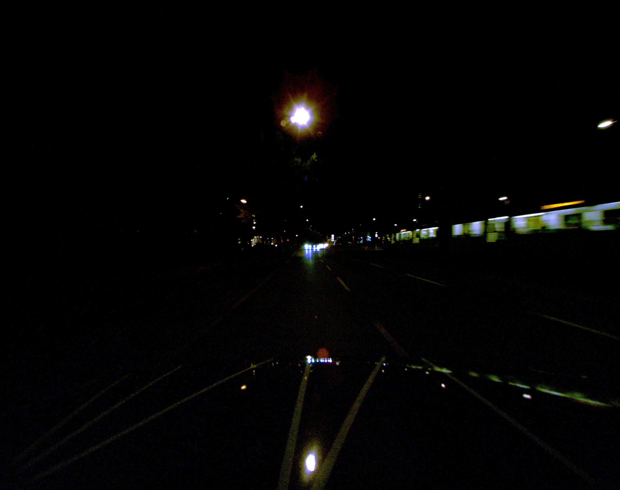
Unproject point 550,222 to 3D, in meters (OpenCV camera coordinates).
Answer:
(11.89, -1.25, 10.83)

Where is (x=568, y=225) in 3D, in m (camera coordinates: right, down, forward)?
(12.70, -1.09, 10.75)

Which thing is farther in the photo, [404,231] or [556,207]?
[404,231]

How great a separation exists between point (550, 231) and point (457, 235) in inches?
288

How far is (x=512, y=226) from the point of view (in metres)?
12.9

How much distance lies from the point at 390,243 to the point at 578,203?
24.1 m

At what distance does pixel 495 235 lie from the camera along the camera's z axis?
47.1 feet

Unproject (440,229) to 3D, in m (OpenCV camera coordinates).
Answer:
(12.05, -1.70, 20.28)

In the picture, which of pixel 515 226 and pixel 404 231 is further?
pixel 404 231

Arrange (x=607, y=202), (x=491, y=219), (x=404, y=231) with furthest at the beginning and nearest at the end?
(x=404, y=231) > (x=491, y=219) > (x=607, y=202)

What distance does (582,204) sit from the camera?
9.64 meters

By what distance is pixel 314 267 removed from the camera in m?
16.0

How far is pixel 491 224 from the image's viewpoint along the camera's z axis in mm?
14518

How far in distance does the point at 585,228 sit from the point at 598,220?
8.88 ft

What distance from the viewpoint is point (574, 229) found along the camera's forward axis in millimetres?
10502

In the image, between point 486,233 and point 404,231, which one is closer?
point 486,233

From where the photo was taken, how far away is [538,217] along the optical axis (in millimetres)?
13426

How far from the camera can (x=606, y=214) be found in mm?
10584

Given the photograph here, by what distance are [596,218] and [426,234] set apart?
14.6 meters

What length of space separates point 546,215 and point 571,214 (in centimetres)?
90

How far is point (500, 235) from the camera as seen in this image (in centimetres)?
1367

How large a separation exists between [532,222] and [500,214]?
100 inches

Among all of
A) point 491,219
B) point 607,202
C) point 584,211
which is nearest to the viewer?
point 607,202
